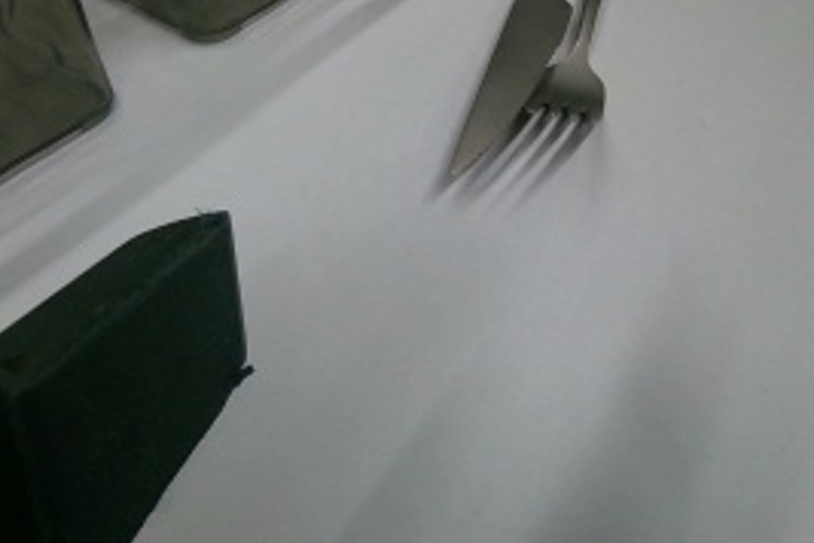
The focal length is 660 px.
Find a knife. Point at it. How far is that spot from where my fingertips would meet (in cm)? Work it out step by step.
Where the fingertips would meet: pixel (559, 236), depth ≈ 11.4 cm
Knife: pixel (541, 13), depth ≈ 23.7 cm
Forward = object depth - fingertip depth = 23.7 - 11.4 = 12.3 cm
Right of the fingertips ≈ 0.4 cm
Down from the fingertips ≈ -7.1 cm
Total distance = √(forward² + right² + down²) = √(12.3² + 0.4² + (-7.1)²) = 14.2 cm
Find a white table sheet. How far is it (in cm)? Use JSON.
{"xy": [571, 376], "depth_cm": 15.0}
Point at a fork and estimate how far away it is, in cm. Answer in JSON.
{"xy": [568, 93], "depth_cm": 21.2}
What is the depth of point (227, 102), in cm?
19.7
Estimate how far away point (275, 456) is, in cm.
13.1
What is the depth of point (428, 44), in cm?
22.7
